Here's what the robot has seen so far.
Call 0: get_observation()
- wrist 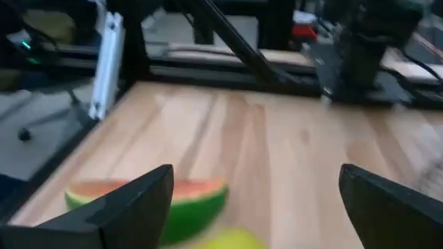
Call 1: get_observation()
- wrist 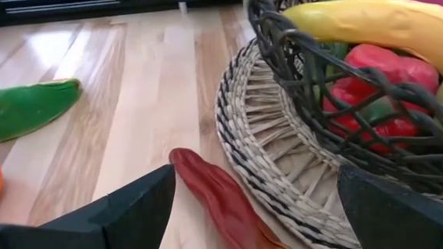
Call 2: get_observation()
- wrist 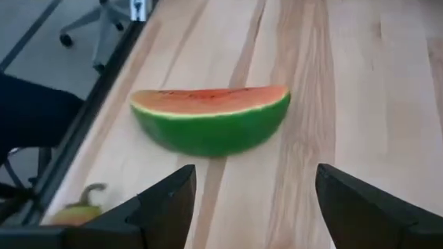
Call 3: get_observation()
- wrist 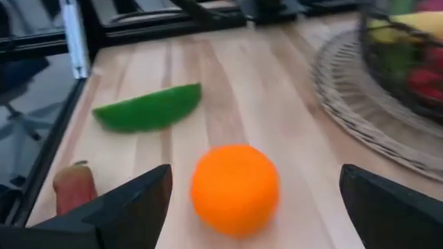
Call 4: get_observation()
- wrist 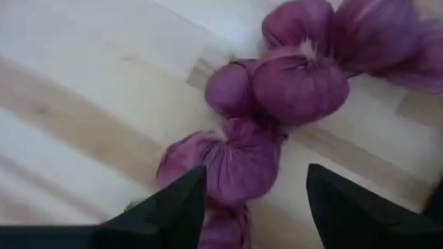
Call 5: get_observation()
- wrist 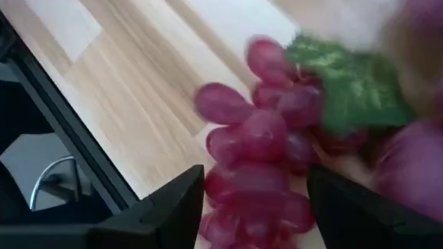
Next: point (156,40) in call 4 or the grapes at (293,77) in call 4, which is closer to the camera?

The grapes at (293,77) in call 4.

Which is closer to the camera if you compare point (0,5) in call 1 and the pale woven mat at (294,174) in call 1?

The pale woven mat at (294,174) in call 1.

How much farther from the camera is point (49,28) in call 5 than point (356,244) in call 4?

15.2 cm.

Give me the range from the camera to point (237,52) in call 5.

16.0 cm.

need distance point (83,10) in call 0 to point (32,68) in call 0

111.5 cm.

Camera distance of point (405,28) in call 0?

31.1 cm.

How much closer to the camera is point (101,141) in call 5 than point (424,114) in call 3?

8.0 cm.

